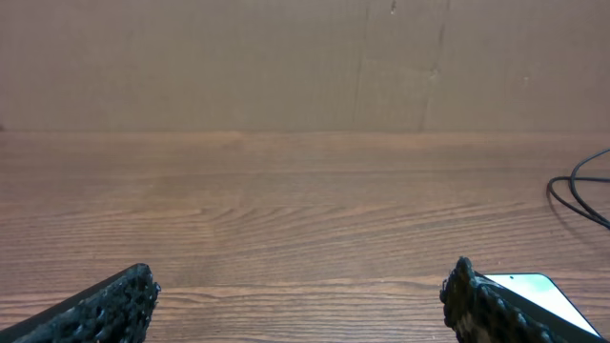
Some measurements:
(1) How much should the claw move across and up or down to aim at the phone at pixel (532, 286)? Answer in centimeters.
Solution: 21.8 cm to the right, then 15.6 cm down
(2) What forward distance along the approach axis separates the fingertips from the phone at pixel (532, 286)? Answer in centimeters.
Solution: 14.6 cm
